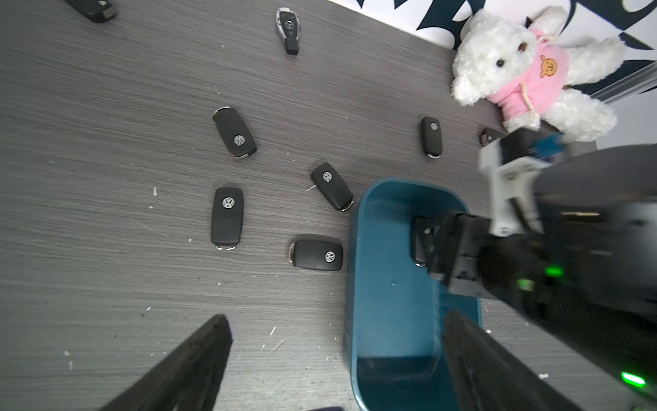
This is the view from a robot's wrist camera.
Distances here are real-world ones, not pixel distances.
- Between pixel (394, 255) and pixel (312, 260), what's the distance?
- 124 millimeters.
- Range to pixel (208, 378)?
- 83 millimeters.
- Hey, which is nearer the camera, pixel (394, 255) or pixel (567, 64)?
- Pixel (394, 255).
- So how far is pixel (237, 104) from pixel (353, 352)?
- 328 millimeters.
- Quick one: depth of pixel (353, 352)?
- 229 millimeters.
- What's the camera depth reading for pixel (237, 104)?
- 328 millimeters.
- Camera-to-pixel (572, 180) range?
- 102 millimeters.
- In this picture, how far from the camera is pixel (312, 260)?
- 291 millimeters.
